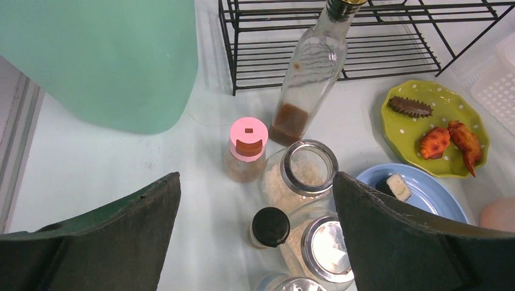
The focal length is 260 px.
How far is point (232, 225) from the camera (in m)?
0.370
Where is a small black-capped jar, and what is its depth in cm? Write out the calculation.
Location: (269, 230)
Edge pixels: (267, 247), (272, 207)
Size in pixels = √((272 - 267)² + (247 - 207)²) = 40 px
Real size ≈ 4.2 cm
Depth = focal length × real size / size in pixels = 260 × 4.2 / 40 = 27.3 cm
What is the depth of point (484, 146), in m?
0.451
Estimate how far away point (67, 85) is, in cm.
29.8
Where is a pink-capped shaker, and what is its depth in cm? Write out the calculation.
Location: (243, 156)
Edge pixels: (228, 148), (265, 151)
Size in pixels = √((265 - 228)² + (151 - 148)²) = 37 px
Real size ≈ 4.5 cm
Depth = focal length × real size / size in pixels = 260 × 4.5 / 37 = 31.6 cm
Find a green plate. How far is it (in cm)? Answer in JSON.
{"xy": [406, 128], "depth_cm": 46.2}
